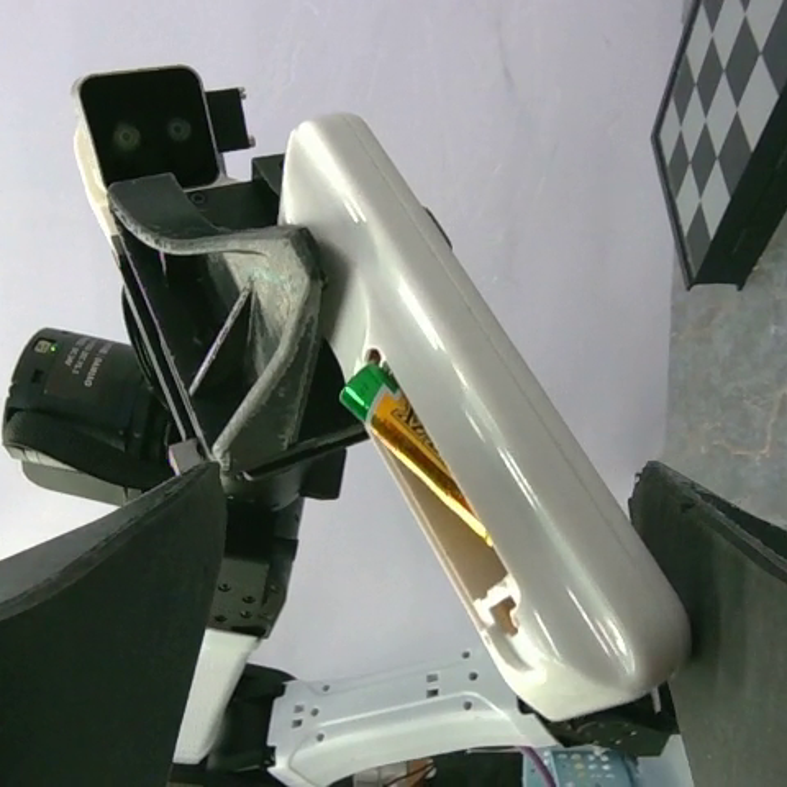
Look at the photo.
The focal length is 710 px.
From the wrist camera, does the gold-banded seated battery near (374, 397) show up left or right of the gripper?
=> Left.
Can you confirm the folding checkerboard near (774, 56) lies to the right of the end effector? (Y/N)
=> Y
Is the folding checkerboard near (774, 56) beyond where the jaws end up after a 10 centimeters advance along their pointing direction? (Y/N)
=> Y
